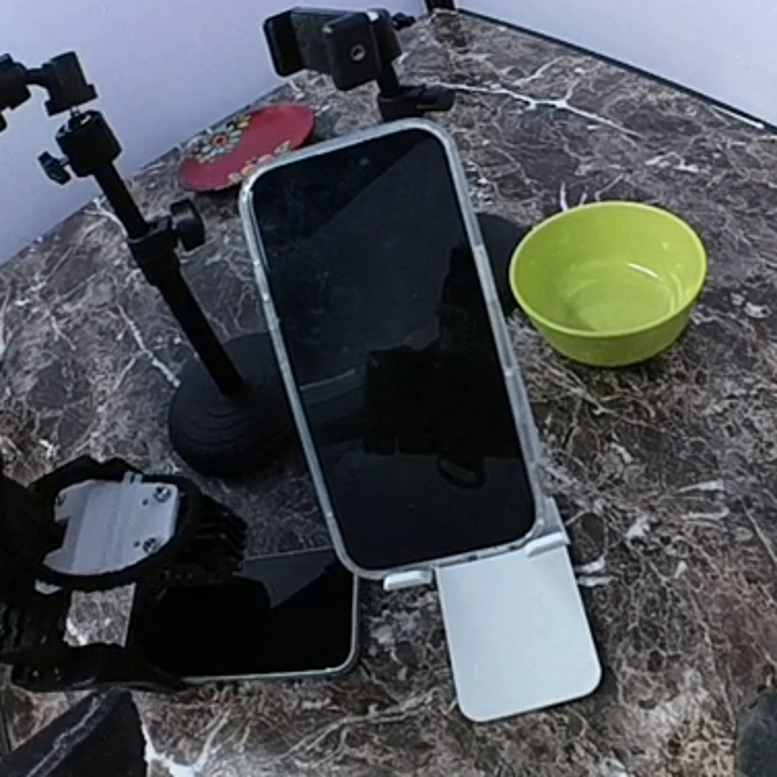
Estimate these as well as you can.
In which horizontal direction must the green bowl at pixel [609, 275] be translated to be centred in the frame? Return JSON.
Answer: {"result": "left"}
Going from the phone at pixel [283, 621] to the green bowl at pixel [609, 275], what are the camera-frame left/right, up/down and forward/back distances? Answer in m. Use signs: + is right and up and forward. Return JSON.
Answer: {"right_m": 0.19, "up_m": 0.19, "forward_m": 0.08}
